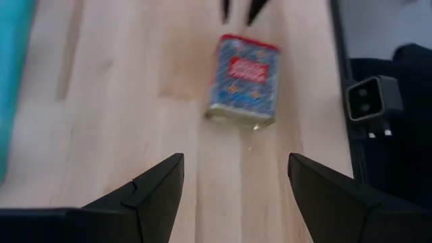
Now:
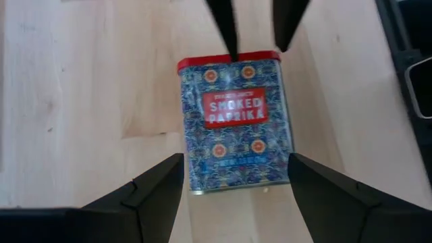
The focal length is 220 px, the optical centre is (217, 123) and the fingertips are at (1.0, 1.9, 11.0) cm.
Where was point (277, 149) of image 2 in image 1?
[265, 99]
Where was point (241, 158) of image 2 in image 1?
[244, 97]
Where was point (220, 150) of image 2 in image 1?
[233, 89]
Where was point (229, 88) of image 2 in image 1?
[248, 59]
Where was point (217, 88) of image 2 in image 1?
[240, 56]
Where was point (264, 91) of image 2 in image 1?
[266, 66]
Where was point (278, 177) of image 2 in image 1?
[263, 113]
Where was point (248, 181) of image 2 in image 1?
[245, 109]
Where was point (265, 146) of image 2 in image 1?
[259, 95]
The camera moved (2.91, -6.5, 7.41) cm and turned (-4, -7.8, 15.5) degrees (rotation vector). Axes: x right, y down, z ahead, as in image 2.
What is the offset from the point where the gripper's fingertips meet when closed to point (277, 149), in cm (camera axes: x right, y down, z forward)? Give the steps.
Same point in image 1: (265, 99)
Lens distortion: small
Without the rotation = (265, 99) rotated by (4, 7.8, -15.5) degrees = (287, 65)
Disparity in y = 65 − 149 = -84 px
Pixels from centre = 65 − 123 = -58 px
Depth = (focal length × move down − pixels from centre × move ahead) ÷ disparity = (220 × (-6.5) − (-58) × 7.41) ÷ (-84) = (-1430 − (-429.78)) ÷ (-84) = -1000.22 ÷ (-84) = 11.9 cm
Right of the camera = (x − centre x) × depth ÷ focal length = (277 − 217) × 11.9 ÷ 220 = 3.2 cm
Down from the camera = (y − centre y) × depth ÷ focal length = (149 − 123) × 11.9 ÷ 220 = 1.4 cm
Offset = (right, down, depth) − fingertips = (3.2, 1.4, 11.9) − (1.0, 1.9, 11.0) = (2.2, -0.5, 0.9) cm
Would the fingertips close on that exact spot? maybe
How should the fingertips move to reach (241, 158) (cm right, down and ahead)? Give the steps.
Same point in image 1: (244, 97)
Lens distortion: small
Without the rotation = (244, 97) rotated by (4, 7.8, -15.5) degrees = (265, 70)
Disparity in y = 70 − 158 = -88 px
Pixels from centre = 70 − 123 = -53 px
Depth = (focal length × move down − pixels from centre × move ahead) ÷ disparity = (220 × (-6.5) − (-53) × 7.41) ÷ (-88) = (-1430 − (-392.73)) ÷ (-88) = -1037.27 ÷ (-88) = 11.8 cm
Right of the camera = (x − centre x) × depth ÷ focal length = (241 − 217) × 11.8 ÷ 220 = 1.3 cm
Down from the camera = (y − centre y) × depth ÷ focal length = (158 − 123) × 11.8 ÷ 220 = 1.9 cm
Offset = (right, down, depth) − fingertips = (1.3, 1.9, 11.8) − (1.0, 1.9, 11.0) = (0.3, 0.0, 0.8) cm
Would the fingertips close on that exact spot? maybe
